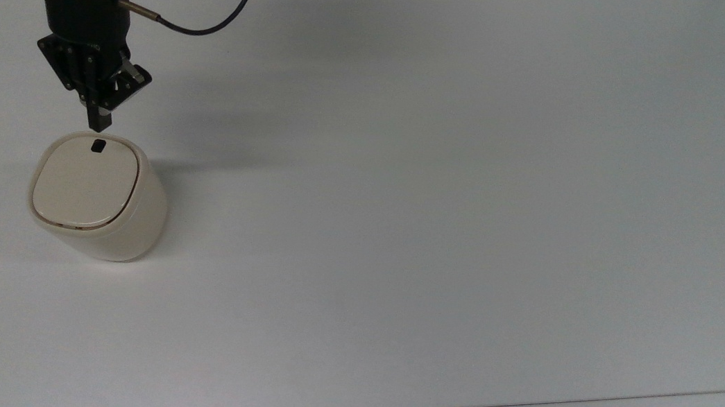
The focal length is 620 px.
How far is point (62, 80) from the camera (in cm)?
65.1
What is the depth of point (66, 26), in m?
0.566
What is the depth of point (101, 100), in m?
0.649
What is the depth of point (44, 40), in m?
0.633
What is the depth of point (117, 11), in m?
0.578
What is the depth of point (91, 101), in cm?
65.0
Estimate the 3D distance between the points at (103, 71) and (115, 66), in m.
0.018
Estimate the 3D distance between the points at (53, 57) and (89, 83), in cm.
5.1
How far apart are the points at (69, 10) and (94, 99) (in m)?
0.118
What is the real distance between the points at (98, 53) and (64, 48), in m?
0.037
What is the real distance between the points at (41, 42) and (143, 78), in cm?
11.6
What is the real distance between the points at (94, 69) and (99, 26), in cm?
5.6
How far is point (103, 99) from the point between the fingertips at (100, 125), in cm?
5.0
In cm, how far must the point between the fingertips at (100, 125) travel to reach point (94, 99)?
5.0
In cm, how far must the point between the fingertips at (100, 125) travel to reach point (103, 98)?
5.2
